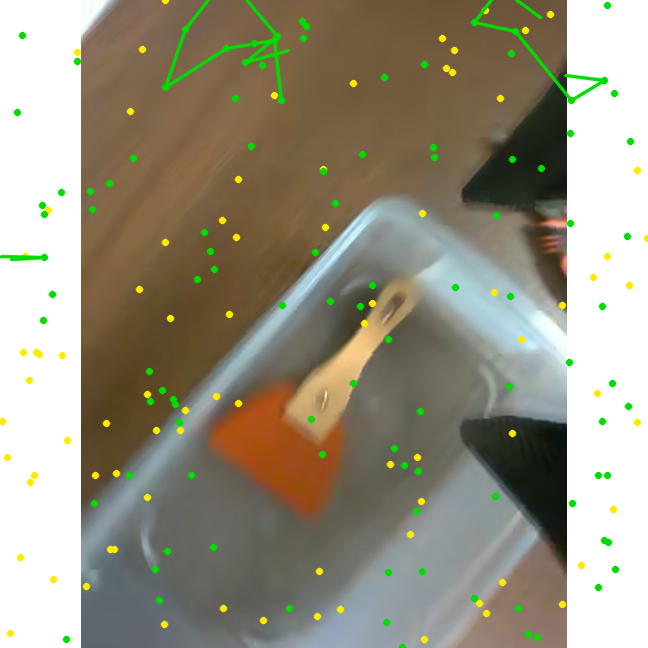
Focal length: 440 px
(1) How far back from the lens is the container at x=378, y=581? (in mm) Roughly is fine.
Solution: About 330 mm.
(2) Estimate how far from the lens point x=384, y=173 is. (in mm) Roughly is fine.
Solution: About 332 mm.
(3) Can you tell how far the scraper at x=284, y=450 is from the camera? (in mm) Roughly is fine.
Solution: About 326 mm.
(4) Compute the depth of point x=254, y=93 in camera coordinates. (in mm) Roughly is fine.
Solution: About 331 mm.
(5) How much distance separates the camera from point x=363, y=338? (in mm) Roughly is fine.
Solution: About 323 mm.
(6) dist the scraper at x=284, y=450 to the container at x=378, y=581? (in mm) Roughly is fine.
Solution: About 122 mm.
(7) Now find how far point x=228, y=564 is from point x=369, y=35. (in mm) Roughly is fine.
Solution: About 415 mm.
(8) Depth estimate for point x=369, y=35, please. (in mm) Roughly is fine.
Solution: About 333 mm.
